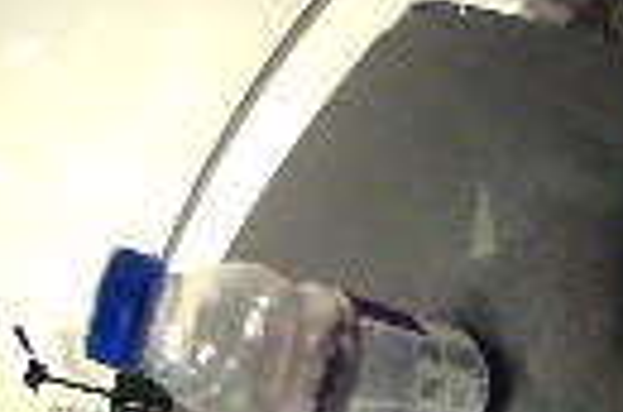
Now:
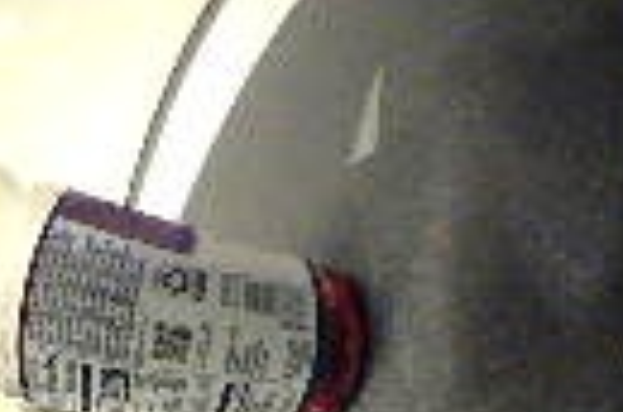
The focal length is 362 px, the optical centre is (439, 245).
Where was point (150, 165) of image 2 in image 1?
[200, 214]
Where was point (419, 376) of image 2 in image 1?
[551, 400]
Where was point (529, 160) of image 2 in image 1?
[614, 275]
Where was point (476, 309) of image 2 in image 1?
[588, 359]
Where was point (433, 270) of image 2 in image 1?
[556, 337]
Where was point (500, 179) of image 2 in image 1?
[597, 285]
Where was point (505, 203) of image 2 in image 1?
[601, 300]
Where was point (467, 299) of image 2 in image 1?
[581, 354]
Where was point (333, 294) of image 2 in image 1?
[487, 353]
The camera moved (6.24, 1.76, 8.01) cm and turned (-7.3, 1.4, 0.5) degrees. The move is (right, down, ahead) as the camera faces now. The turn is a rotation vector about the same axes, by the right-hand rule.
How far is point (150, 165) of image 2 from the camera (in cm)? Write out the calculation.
Same point in image 1: (200, 214)
Lens distortion: too large to triangulate
Estimated depth ≈ 74.1 cm
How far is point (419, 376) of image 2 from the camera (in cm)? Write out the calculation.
Same point in image 1: (551, 400)
Lens distortion: too large to triangulate
Estimated depth ≈ 11.1 cm
